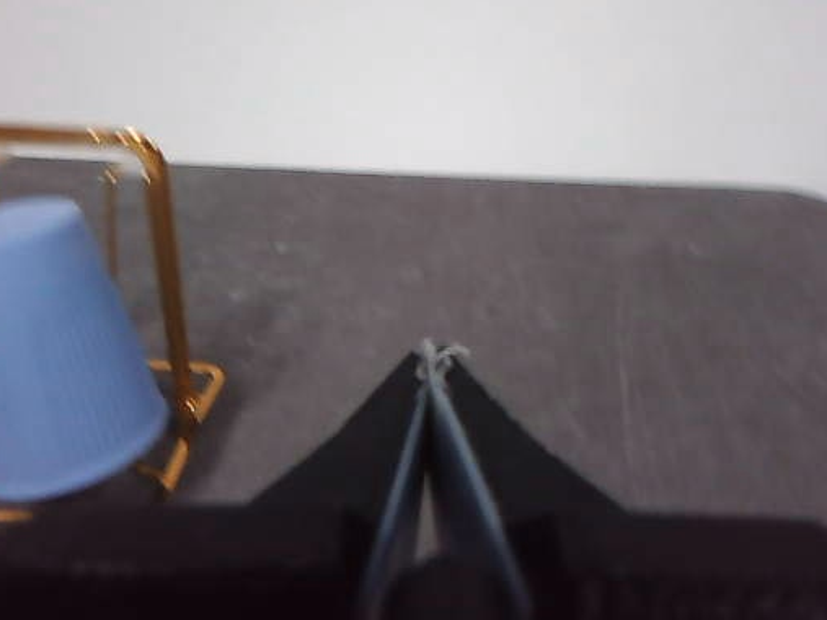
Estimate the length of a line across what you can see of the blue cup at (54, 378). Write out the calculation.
Real span ~ 12.3 cm
Opposite edges: (15, 201), (79, 488)
Apparent span = sqrt((79 - 15)**2 + (488 - 201)**2) = 294 px
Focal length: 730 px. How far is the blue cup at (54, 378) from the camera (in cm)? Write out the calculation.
Depth = focal length * real span / apparent span = 730 * 12.3 / 294 = 30.5 cm
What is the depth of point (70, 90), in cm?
74.6
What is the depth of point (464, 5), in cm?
71.2
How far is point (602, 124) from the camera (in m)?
0.760
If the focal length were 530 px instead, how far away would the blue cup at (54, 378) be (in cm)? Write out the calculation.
Depth = focal length * real span / apparent span = 530 * 12.3 / 294 = 22.2 cm
